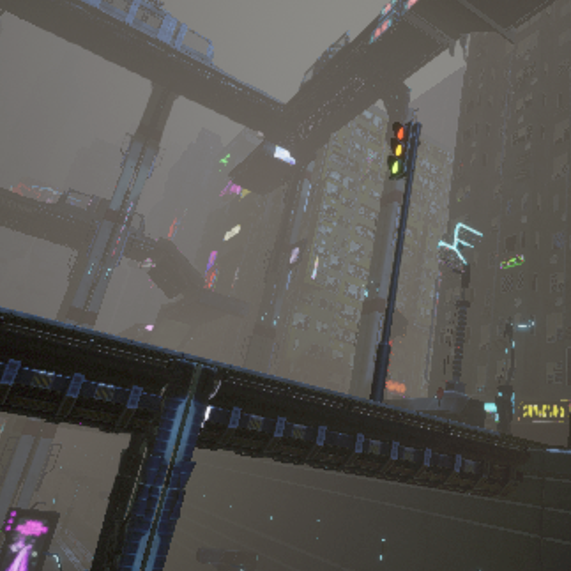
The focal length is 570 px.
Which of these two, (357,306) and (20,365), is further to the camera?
(357,306)

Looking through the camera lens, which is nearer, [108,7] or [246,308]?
[108,7]

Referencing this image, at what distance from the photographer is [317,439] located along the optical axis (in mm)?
16615

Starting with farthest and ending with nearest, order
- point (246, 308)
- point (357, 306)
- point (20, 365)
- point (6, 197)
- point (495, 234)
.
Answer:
1. point (357, 306)
2. point (246, 308)
3. point (6, 197)
4. point (495, 234)
5. point (20, 365)

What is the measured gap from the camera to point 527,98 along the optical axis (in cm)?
4073

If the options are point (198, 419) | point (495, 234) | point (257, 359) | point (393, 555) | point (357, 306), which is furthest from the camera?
point (357, 306)

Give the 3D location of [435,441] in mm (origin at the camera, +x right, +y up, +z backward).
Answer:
(5012, -5043, -18348)

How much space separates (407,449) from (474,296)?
84.4 ft

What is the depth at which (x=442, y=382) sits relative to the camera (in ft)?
130

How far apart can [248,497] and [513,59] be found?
129 feet

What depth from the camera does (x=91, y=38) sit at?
51.1m

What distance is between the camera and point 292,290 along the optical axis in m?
72.4

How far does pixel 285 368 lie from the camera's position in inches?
2750

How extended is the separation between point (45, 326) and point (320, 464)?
850 centimetres

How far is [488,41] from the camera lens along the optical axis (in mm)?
47673

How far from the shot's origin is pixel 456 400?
1011 inches

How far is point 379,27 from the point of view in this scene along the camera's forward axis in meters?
39.6

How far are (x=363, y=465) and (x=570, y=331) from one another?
19.4 meters

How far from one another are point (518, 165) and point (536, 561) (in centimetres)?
2851

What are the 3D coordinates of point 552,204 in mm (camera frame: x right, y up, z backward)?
(18977, 5766, -37207)

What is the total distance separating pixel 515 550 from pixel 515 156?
29.4m

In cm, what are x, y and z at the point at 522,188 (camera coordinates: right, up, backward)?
(1722, 705, -3827)

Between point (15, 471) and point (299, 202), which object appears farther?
point (299, 202)
